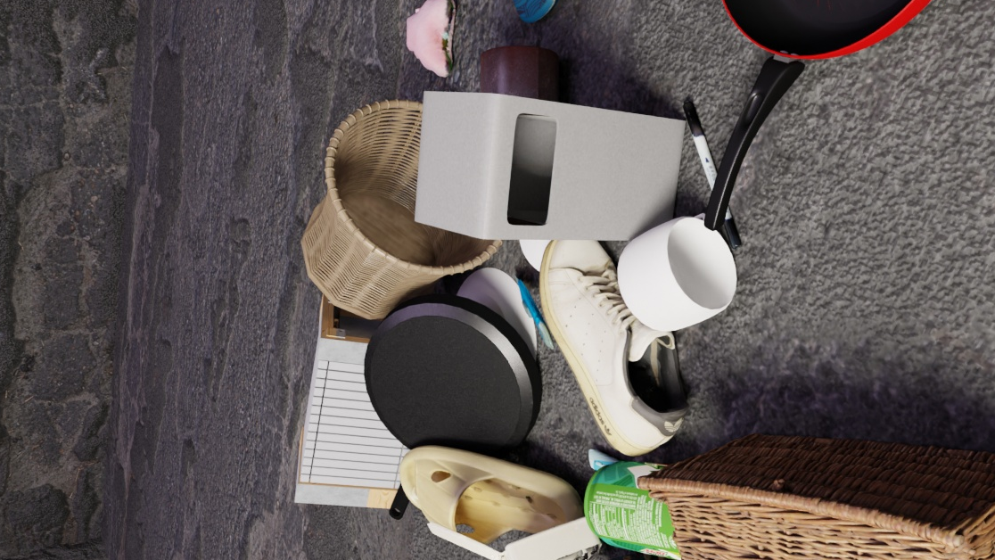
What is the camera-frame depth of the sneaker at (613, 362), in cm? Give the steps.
Edges: (553, 241), (658, 448)
Actual size across the view ≈ 22.7 cm
Size in pixels = √((658 - 553)² + (448 - 241)²) = 232 px
Focal length ≈ 820 px
Depth = focal length × actual size / size in pixels = 820 × 22.7 / 232 = 80.2 cm
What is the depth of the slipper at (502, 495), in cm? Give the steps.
Edges: (399, 464), (582, 516)
Actual size across the view ≈ 22.0 cm
Size in pixels = √((582 - 399)² + (516 - 464)²) = 190 px
Depth = focal length × actual size / size in pixels = 820 × 22.0 / 190 = 94.9 cm
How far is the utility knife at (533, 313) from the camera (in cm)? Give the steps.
Edges: (516, 278), (552, 349)
Actual size across the view ≈ 8.7 cm
Size in pixels = √((552 - 516)² + (349 - 278)²) = 80 px
Depth = focal length × actual size / size in pixels = 820 × 8.7 / 80 = 89.2 cm
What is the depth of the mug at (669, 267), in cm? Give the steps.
Edges: (616, 273), (737, 273)
Actual size across the view ≈ 10.9 cm
Size in pixels = 737 - 616 = 121 px
Depth = focal length × actual size / size in pixels = 820 × 10.9 / 121 = 73.9 cm
